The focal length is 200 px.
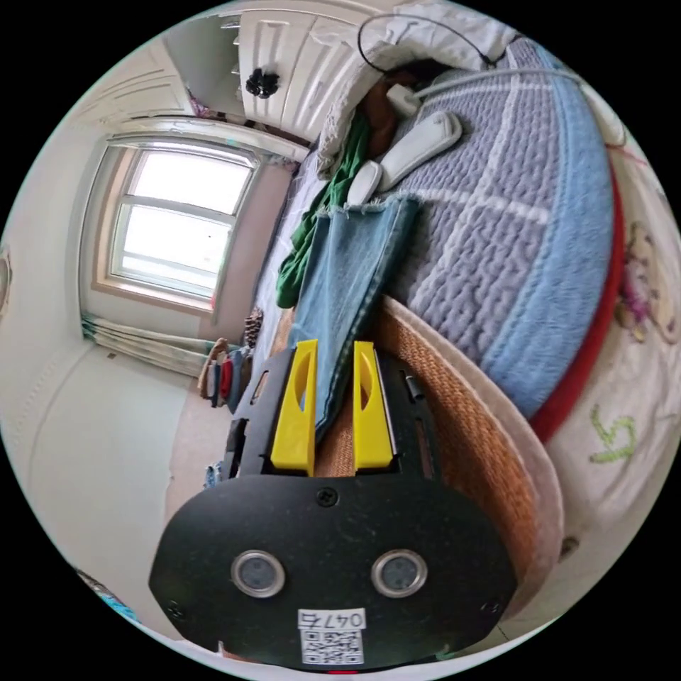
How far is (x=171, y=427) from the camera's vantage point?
2.092m

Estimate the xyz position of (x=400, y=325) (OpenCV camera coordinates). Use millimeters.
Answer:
(70, -23, 239)

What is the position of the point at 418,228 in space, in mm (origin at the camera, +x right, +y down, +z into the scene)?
(107, -164, 244)

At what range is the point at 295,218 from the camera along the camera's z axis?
4.487 ft

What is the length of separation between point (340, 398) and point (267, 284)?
6.335ft

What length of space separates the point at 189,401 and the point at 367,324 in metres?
3.614

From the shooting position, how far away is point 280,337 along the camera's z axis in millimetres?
837

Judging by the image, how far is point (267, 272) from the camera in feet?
6.965

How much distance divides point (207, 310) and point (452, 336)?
365.8 cm

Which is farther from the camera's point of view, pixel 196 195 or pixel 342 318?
pixel 196 195

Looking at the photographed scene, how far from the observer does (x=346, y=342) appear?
0.909ft

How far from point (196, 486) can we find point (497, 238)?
3090 mm

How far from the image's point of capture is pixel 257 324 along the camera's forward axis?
1595 millimetres

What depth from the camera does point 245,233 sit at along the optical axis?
2547mm

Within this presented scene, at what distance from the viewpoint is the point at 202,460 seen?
2.002 m

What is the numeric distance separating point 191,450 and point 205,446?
20.8cm

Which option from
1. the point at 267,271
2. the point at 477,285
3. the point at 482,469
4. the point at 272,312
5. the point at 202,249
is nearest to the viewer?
the point at 482,469

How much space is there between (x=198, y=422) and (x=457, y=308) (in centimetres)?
346.5

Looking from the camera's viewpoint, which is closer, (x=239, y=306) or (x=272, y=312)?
(x=272, y=312)

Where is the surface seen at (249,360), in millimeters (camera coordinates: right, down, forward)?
(-809, 138, 1607)

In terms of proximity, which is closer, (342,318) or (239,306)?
(342,318)

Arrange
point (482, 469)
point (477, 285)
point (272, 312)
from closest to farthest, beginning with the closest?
point (482, 469)
point (477, 285)
point (272, 312)

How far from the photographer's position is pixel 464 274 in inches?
7.04
